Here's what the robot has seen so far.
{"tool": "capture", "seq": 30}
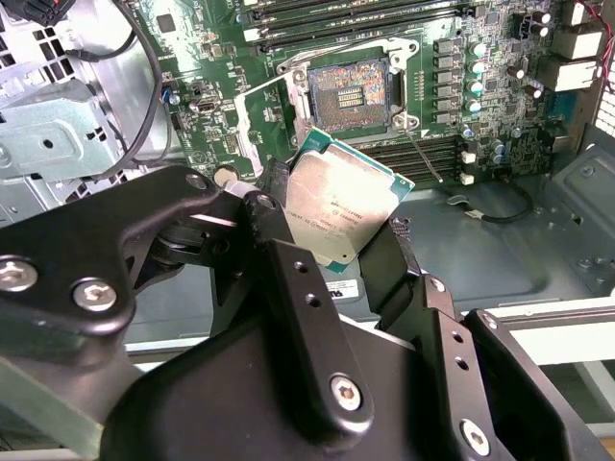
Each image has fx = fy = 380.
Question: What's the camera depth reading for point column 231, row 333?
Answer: around 7.2 cm

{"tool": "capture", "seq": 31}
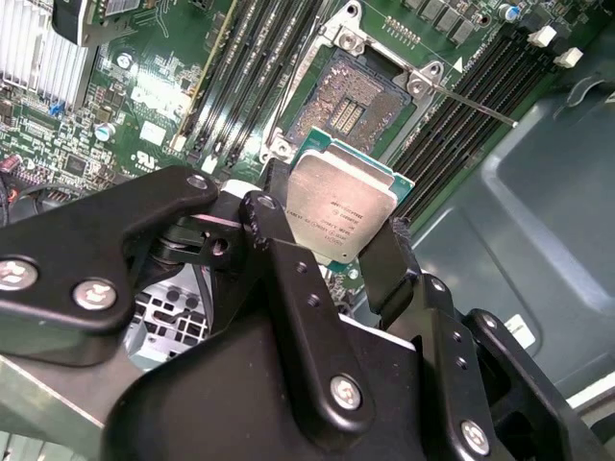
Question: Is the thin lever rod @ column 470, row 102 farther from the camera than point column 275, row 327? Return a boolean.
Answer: true

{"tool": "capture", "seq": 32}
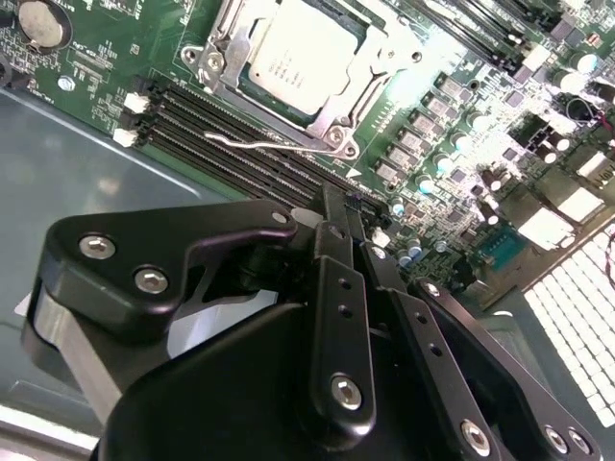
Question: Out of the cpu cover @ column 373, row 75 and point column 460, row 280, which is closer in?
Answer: the cpu cover @ column 373, row 75

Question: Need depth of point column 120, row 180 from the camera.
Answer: around 19.4 cm

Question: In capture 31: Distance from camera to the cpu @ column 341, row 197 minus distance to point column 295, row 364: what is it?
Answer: around 7.8 cm

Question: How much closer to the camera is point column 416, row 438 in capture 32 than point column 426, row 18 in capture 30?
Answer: 18.8 cm

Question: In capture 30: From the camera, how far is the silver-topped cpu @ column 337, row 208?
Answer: around 14.7 cm

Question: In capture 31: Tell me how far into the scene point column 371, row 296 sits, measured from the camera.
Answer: around 14.1 cm

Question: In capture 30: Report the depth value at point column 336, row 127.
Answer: around 30.2 cm

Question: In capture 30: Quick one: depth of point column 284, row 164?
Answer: around 14.3 cm

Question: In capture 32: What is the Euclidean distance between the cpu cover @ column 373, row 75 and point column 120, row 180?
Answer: around 13.7 cm

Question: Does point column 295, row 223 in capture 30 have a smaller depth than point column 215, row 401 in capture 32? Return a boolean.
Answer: false

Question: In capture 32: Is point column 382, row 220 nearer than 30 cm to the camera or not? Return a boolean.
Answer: true

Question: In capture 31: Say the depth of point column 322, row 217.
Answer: around 14.9 cm

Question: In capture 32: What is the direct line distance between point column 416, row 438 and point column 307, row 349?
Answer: around 2.5 cm

